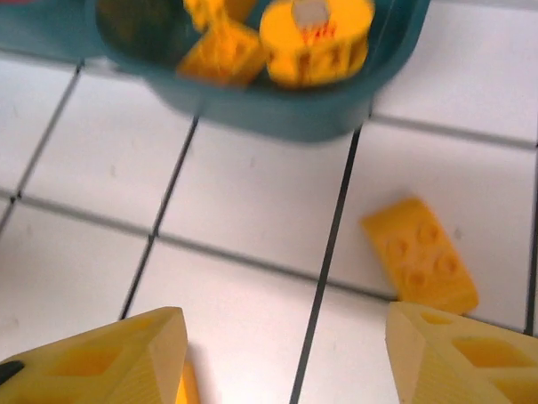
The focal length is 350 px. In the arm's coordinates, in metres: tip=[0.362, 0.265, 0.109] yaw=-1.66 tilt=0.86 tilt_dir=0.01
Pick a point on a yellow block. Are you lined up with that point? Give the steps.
Yellow block: at (315, 29)
Spot straight below the gripper: (305, 329)
Offset right in the image ≈ 0.015 m
Offset up in the image ≈ 0.152 m
Image right, in the arm's axes = (cos(yaw), sin(yaw)) = (cos(-1.66), sin(-1.66)) = (-0.089, -0.996)
Image up, in the arm's axes = (-sin(yaw), cos(yaw)) = (0.996, -0.089)
Move = offset right × image right + offset up × image up = 0.015 × (-0.089, -0.996) + 0.152 × (0.996, -0.089) = (0.150, -0.028) m
Goal = tip + move = (0.362, 0.265) + (0.150, -0.028) = (0.512, 0.237) m
Length of the move = √(0.150² + (-0.028)²) = 0.153 m
Lined up (within 0.02 m)? 0.153 ≥ 0.02, so no
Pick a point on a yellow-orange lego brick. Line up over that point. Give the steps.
Yellow-orange lego brick: at (425, 270)
Spot straight below the gripper: (305, 329)
Offset right in the image ≈ 0.057 m
Offset up in the image ≈ 0.024 m
Image right, in the arm's axes = (cos(yaw), sin(yaw)) = (cos(-1.66), sin(-1.66)) = (-0.089, -0.996)
Image up, in the arm's axes = (-sin(yaw), cos(yaw)) = (0.996, -0.089)
Move = offset right × image right + offset up × image up = 0.057 × (-0.089, -0.996) + 0.024 × (0.996, -0.089) = (0.019, -0.059) m
Goal = tip + move = (0.362, 0.265) + (0.019, -0.059) = (0.381, 0.206) m
Length of the move = √(0.019² + (-0.059)²) = 0.062 m
Lined up already (within 0.02 m)? 0.062 ≥ 0.02, so no
